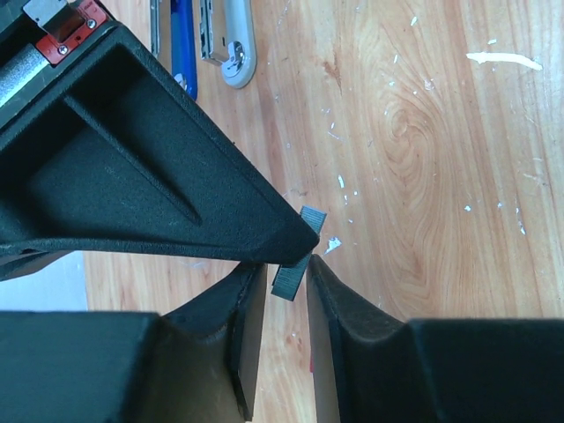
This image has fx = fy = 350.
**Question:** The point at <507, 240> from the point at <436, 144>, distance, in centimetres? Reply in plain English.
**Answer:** The estimated distance from the point at <436, 144> to the point at <507, 240> is 6.0 centimetres.

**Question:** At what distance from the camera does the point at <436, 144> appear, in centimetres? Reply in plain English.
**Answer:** The depth of the point at <436, 144> is 18.5 centimetres.

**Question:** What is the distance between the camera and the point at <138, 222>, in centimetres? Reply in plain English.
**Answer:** The distance between the lens and the point at <138, 222> is 10.2 centimetres.

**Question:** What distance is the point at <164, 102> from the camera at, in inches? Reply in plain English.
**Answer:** From where the picture was taken, the point at <164, 102> is about 3.9 inches away.

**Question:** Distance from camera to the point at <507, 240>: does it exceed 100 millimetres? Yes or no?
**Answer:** yes

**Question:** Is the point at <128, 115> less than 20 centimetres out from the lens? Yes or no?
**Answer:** yes

